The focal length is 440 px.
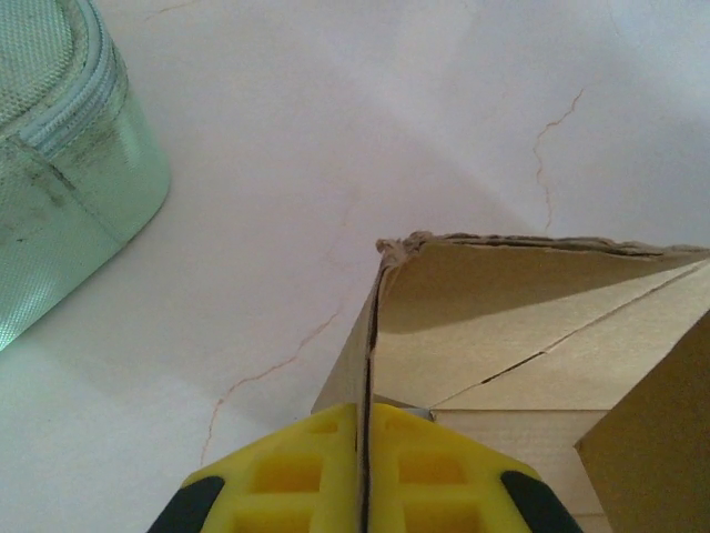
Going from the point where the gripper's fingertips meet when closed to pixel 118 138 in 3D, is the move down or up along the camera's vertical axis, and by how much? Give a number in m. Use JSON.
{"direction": "up", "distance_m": 0.081}

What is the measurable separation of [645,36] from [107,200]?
1.256 feet

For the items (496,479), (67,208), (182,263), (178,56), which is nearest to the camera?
(496,479)

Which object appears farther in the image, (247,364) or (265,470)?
(247,364)

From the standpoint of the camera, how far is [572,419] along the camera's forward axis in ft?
0.66

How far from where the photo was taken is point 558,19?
31.6 centimetres

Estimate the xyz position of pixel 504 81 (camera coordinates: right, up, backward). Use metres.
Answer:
(0.098, 0.122, -0.286)

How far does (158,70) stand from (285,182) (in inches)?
3.88

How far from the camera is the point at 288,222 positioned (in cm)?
22.8

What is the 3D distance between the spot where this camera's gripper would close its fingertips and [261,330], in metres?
0.12

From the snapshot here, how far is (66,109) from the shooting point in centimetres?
13.4

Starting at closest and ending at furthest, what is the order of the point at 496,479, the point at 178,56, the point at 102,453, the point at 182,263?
the point at 496,479, the point at 102,453, the point at 182,263, the point at 178,56

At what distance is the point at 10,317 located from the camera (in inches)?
6.67

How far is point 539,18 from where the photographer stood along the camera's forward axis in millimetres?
313

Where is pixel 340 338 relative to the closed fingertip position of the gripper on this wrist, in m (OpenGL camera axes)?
(-0.009, 0.000, -0.118)

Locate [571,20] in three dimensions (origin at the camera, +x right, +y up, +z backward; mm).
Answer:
(159, 181, -318)

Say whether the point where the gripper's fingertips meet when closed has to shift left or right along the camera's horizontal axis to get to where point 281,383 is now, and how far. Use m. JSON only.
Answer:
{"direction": "left", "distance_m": 0.036}

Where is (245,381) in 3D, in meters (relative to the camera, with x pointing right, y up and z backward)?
(-0.050, -0.053, -0.199)

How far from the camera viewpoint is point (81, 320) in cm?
19.5

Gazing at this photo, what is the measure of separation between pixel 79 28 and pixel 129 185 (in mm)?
59

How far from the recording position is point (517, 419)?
20.2cm

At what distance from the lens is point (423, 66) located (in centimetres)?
27.9

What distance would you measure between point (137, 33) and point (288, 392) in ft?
0.72

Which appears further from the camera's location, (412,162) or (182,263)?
(412,162)

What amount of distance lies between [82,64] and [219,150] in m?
0.10

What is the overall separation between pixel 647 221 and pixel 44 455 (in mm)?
339

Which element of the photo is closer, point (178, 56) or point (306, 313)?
point (306, 313)
